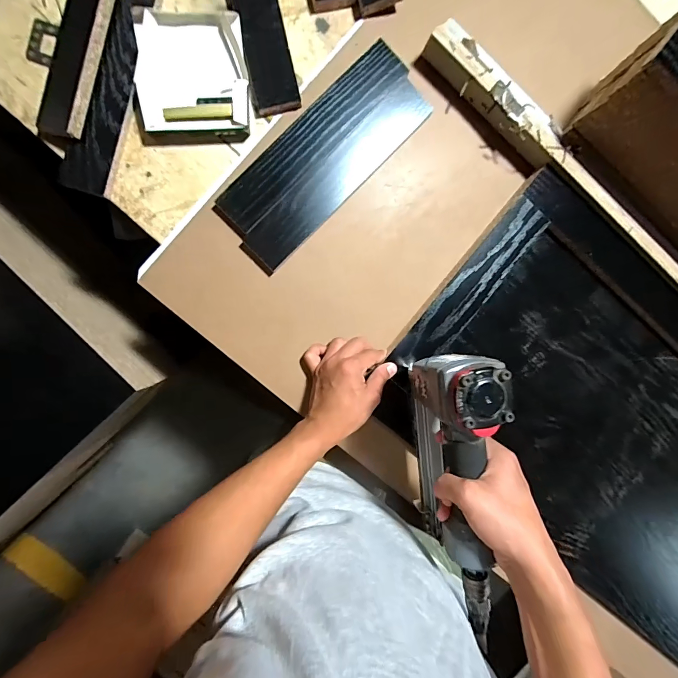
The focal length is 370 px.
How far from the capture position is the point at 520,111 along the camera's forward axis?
472 mm

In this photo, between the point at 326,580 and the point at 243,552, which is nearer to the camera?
the point at 326,580

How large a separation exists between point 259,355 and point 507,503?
326mm

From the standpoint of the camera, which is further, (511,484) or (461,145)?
(461,145)

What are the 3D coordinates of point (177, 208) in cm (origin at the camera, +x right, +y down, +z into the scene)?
(-20.4, -16.5, 47.0)

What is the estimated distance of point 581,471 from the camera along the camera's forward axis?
53.9 centimetres

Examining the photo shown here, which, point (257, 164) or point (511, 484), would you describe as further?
point (257, 164)

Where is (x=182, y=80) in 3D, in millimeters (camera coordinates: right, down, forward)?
(-189, -313, 450)

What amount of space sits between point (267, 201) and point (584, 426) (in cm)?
54.3

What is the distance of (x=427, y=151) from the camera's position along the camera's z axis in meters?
0.498

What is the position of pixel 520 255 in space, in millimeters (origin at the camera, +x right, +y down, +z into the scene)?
(241, -111, 494)

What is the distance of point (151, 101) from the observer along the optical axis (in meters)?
0.436

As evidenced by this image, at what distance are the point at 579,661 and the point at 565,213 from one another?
0.479m

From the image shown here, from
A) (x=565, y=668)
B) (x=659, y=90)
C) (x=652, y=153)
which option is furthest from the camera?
(x=652, y=153)

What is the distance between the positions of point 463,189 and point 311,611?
19.88 inches

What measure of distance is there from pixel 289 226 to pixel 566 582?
44.7cm

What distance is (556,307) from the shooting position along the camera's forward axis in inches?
20.50

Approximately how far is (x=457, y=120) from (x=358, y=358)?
0.351 meters

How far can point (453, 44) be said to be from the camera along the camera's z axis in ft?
1.487

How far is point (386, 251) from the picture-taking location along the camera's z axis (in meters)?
0.509

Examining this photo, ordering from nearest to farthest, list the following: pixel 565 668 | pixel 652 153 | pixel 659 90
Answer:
pixel 565 668
pixel 659 90
pixel 652 153

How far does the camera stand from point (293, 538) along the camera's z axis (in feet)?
1.116

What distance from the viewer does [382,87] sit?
0.475 meters
